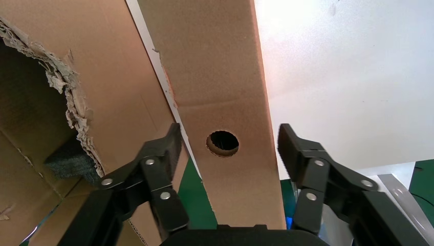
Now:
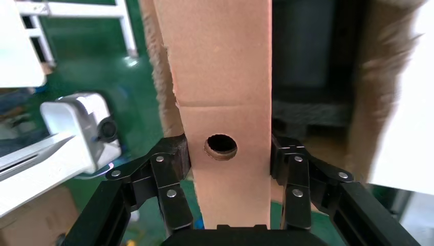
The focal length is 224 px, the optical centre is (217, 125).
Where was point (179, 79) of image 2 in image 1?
moved
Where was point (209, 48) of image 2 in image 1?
moved
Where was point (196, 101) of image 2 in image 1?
moved
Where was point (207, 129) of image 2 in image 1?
moved
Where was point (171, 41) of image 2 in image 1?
moved
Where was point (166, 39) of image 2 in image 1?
moved
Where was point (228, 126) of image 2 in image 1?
moved
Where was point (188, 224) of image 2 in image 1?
on the gripper
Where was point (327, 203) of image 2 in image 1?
on the gripper
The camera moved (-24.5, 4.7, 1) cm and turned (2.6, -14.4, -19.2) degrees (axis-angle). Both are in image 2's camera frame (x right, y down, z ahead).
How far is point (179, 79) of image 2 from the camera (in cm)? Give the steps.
Same point in image 1: it moved, so can't triangulate
Depth by eye ≈ 12.5 cm
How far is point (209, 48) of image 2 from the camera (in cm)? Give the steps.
Same point in image 1: it moved, so can't triangulate
Depth by eye ≈ 11.5 cm
